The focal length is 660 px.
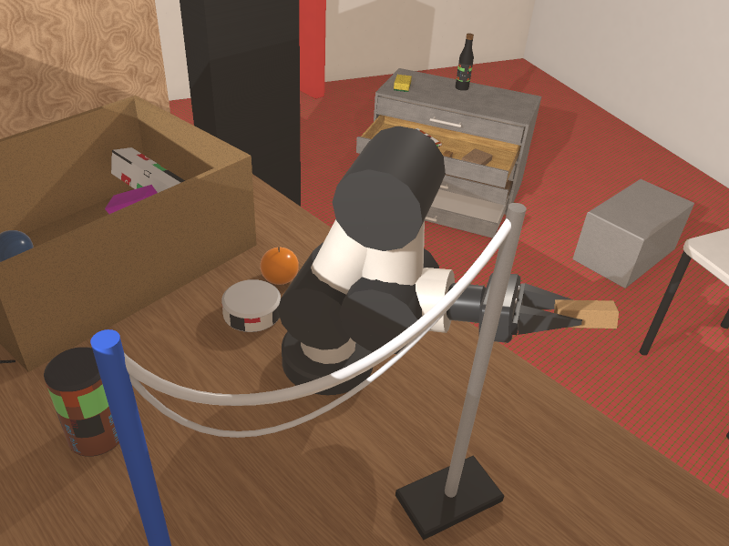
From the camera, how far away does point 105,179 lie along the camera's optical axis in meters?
1.175

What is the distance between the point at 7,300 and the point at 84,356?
0.149 meters

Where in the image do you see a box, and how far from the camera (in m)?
(590,312), 0.716 m

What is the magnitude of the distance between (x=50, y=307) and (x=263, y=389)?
294 millimetres

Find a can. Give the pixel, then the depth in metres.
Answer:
(251, 306), 0.944 metres

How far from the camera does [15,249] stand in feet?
3.288

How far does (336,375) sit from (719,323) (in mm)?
2293

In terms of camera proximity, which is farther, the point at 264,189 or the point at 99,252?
the point at 264,189

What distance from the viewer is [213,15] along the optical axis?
1.934m

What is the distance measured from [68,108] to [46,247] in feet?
2.058

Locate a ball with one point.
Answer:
(14, 244)

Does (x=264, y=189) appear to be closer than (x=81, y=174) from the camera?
No

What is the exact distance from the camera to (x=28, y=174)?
1.061 metres

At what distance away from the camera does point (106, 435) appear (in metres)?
0.762

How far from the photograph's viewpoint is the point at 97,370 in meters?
0.720

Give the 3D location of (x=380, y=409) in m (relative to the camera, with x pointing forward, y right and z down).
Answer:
(0.854, 0.021, 0.177)

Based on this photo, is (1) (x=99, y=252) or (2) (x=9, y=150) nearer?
(1) (x=99, y=252)

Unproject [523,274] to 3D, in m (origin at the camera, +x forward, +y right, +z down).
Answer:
(2.565, 0.617, 0.005)

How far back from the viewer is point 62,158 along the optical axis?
109.4 cm

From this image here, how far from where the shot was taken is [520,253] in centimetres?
267.2
